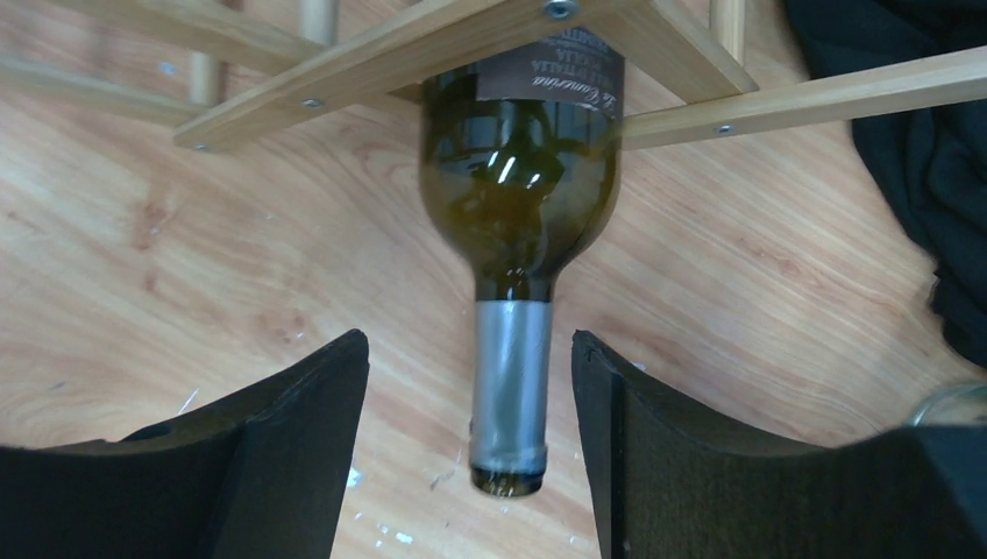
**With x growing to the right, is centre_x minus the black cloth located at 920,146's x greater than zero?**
no

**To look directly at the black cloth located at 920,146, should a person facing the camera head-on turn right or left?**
left

